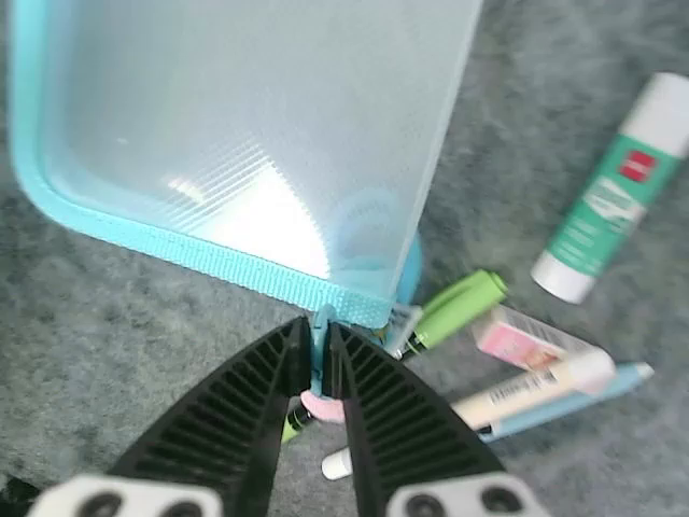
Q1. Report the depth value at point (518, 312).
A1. It's 206 mm away.

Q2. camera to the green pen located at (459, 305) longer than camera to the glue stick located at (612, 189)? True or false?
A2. True.

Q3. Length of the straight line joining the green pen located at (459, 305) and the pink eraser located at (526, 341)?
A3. I get 31 mm.

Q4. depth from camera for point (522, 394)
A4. Approximately 198 mm.

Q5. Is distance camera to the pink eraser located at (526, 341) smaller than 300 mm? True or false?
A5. True.

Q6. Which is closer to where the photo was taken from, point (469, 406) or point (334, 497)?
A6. That would be point (469, 406).

